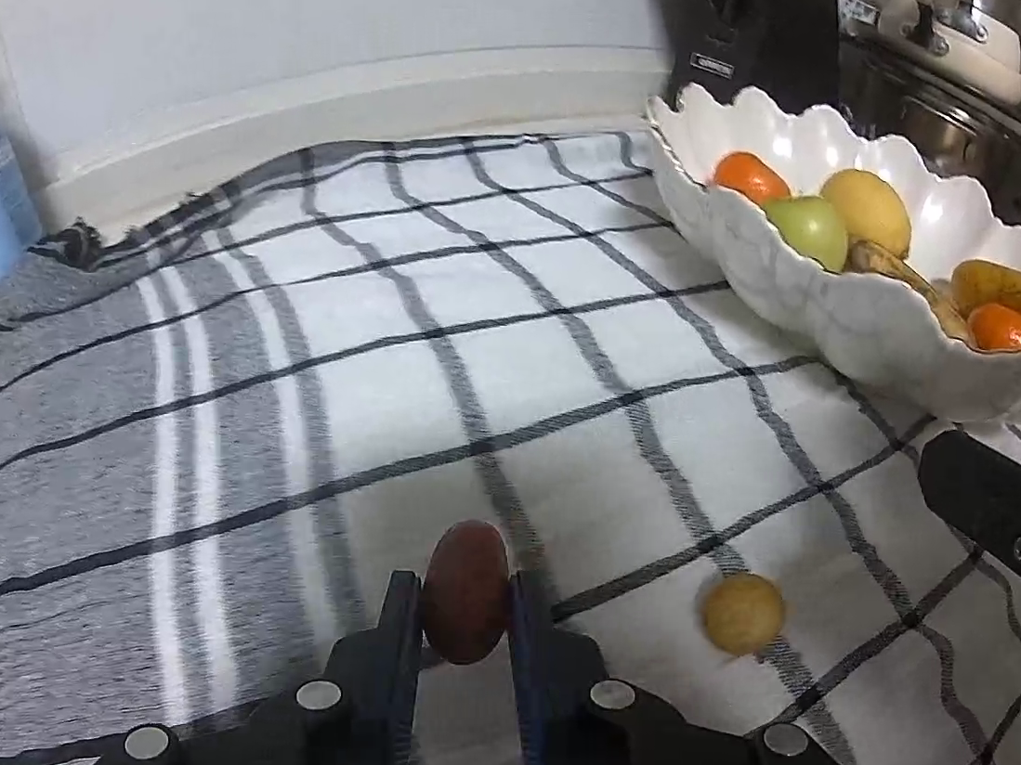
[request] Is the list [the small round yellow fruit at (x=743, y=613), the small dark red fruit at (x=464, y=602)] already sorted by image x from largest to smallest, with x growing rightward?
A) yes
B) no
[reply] A
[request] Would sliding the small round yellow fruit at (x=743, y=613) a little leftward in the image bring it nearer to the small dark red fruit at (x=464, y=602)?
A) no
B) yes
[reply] B
